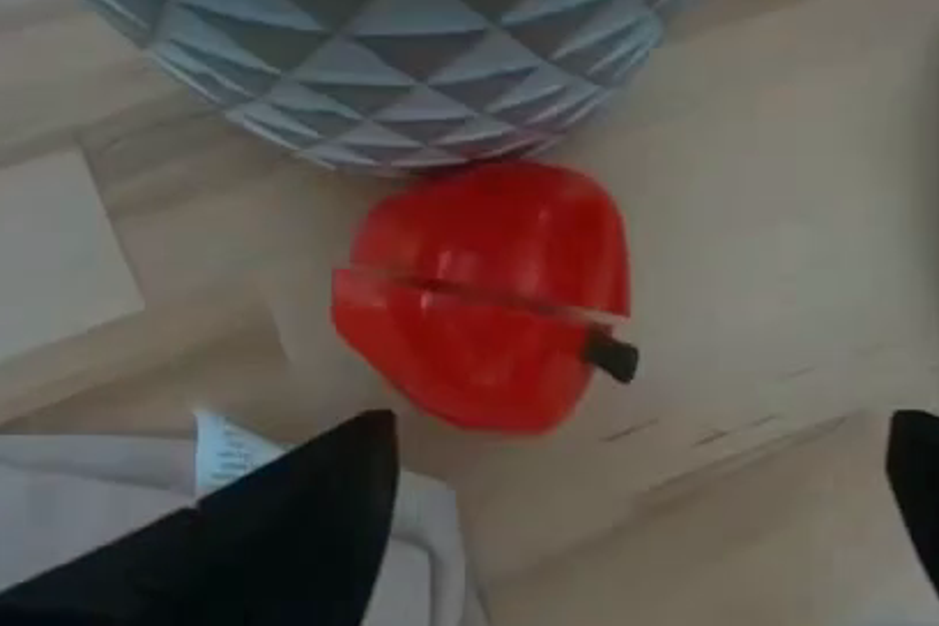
sideways offset of the small white tag near x=235, y=452 from fingertips (cm; count right as positive):
-8.9
TCP delta to the patterned white pot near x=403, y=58 (cm; positive means right and down and forward):
(-3.2, -5.5, 0.1)
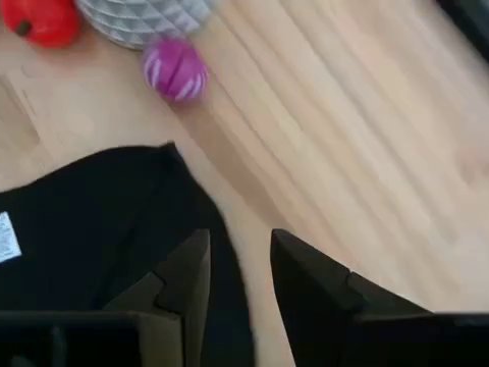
sideways offset of the magenta striped ball from fingertips (cm; count right as positive):
-4.2
